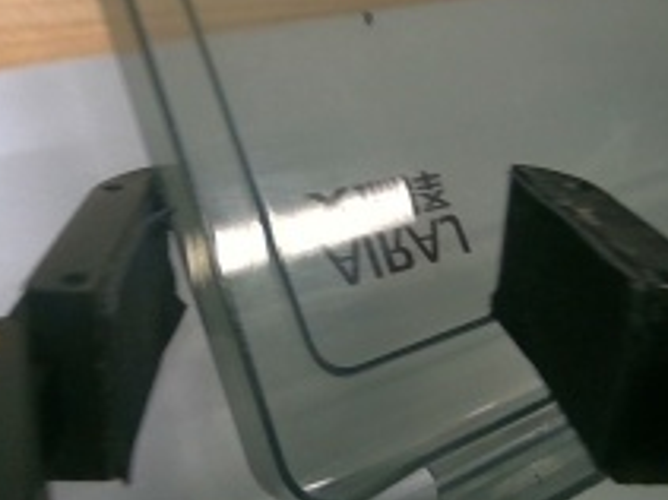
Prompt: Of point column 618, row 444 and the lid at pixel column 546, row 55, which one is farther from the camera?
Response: It would be the lid at pixel column 546, row 55.

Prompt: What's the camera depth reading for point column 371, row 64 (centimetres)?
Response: I'd estimate 15.0 cm.

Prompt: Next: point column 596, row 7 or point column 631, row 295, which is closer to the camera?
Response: Should be point column 631, row 295.

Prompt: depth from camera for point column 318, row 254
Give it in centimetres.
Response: Its depth is about 11.4 cm.

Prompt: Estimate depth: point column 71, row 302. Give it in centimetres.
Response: It's 6.4 cm away.

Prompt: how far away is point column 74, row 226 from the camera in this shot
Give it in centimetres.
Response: 7.9 cm or so.

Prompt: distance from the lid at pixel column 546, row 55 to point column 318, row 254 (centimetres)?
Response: ~9.4 cm

